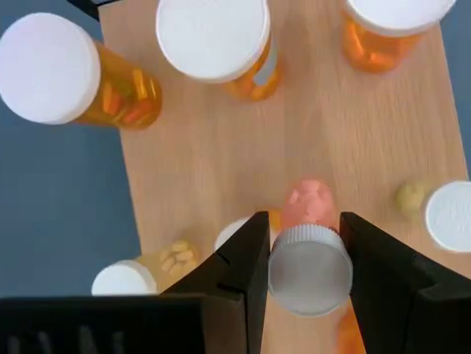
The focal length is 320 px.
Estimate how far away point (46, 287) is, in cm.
26.2
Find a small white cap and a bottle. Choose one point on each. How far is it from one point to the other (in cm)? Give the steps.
Small white cap: at (45, 68), depth ≈ 13.5 cm
Bottle: at (65, 80), depth ≈ 13.5 cm
Offset in the image plane ≈ 1.0 cm
Depth offset = 13.5 - 13.5 = 0.0 cm
Total distance = √(offset in the image plane² + depth offset²) = √(1.0² + 0.0²) = 1.0 cm
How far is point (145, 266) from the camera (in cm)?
14.3
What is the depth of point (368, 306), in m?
0.082
